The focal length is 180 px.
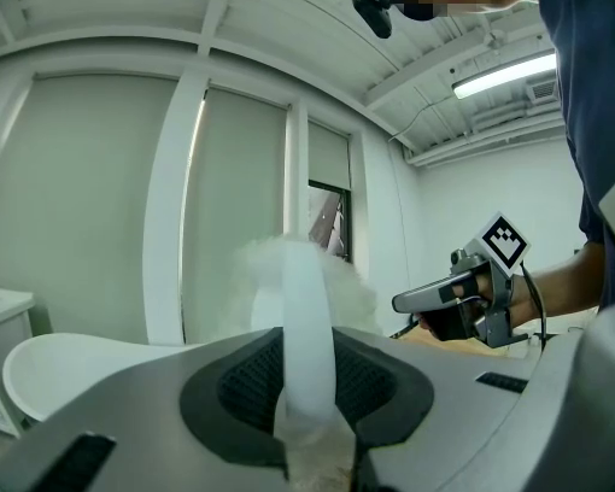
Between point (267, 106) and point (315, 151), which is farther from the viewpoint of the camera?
point (315, 151)

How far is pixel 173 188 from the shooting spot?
86.9cm

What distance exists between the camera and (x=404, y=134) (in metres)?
2.04

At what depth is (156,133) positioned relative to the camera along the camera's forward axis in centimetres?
87.9

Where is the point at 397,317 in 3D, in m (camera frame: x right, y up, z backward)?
(1.110, -0.888, -2.055)

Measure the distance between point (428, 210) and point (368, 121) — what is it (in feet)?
5.21

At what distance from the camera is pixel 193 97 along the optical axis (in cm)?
88.9

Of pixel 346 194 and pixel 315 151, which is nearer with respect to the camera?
pixel 315 151

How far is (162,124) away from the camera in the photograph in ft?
2.94

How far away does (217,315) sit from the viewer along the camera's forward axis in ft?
3.82

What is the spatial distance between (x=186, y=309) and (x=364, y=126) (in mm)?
2491

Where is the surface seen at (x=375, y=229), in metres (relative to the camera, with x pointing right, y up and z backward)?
(0.713, 0.168, -1.840)

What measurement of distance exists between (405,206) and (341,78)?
1700mm

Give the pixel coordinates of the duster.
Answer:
(274, 282)

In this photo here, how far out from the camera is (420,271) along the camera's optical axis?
240.5 cm

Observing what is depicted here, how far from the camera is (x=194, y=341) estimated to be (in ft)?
3.50

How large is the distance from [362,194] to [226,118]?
1.46 metres

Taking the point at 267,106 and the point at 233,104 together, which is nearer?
the point at 233,104
